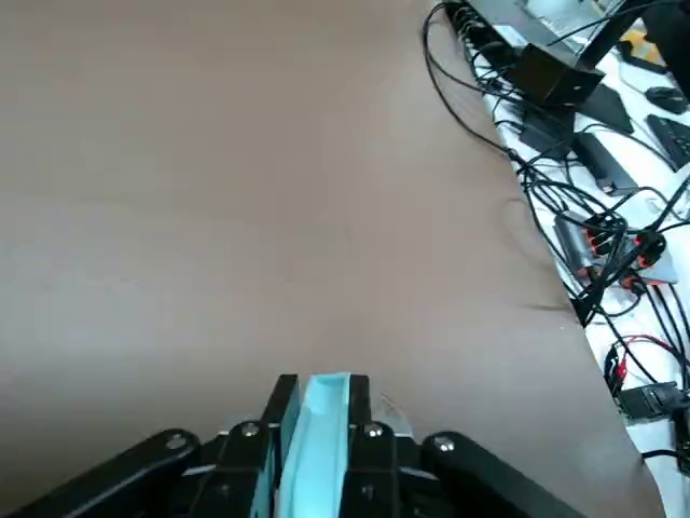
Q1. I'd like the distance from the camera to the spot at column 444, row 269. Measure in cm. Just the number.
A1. 49.0

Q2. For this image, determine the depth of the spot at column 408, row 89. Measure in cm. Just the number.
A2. 69.0

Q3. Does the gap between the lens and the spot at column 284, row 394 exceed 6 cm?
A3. Yes

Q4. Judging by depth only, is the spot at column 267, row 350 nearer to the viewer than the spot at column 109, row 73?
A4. Yes

